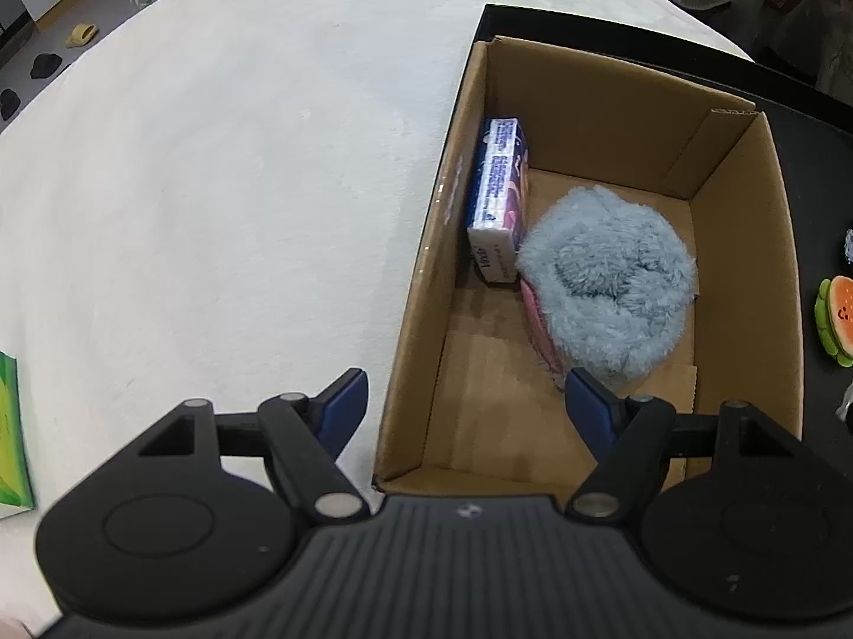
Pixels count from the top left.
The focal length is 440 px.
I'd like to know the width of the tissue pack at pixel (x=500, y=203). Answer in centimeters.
roughly 2.2 cm
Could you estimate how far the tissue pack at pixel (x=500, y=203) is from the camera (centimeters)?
roughly 19.1 cm
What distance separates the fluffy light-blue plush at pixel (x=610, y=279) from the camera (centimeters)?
roughly 17.5 cm
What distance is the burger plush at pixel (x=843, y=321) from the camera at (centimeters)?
roughly 20.7 cm
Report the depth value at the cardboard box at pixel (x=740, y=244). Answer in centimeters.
roughly 19.0 cm
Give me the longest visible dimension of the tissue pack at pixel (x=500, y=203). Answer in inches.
roughly 3.3 in
